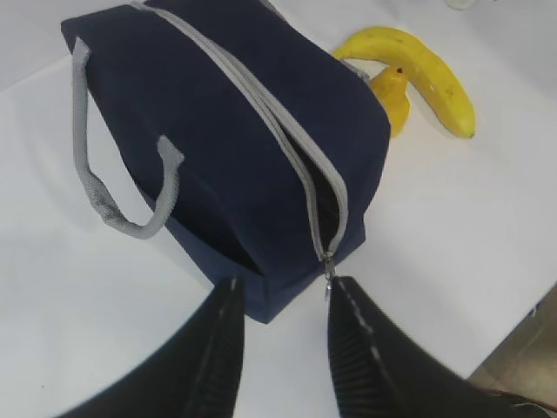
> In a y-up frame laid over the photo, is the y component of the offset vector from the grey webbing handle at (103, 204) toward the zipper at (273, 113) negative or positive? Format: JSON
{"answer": "positive"}
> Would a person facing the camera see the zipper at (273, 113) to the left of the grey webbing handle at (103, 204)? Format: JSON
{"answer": "yes"}
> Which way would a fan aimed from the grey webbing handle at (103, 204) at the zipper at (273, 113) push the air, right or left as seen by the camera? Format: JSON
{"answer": "right"}
